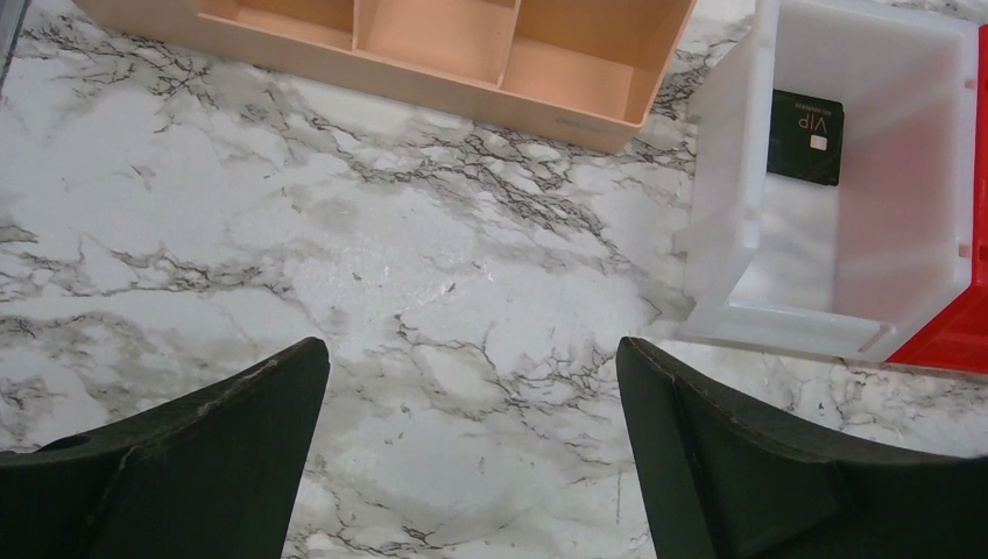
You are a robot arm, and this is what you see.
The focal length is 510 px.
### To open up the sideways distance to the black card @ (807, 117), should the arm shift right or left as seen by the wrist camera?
left

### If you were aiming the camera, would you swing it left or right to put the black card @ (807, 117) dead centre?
right

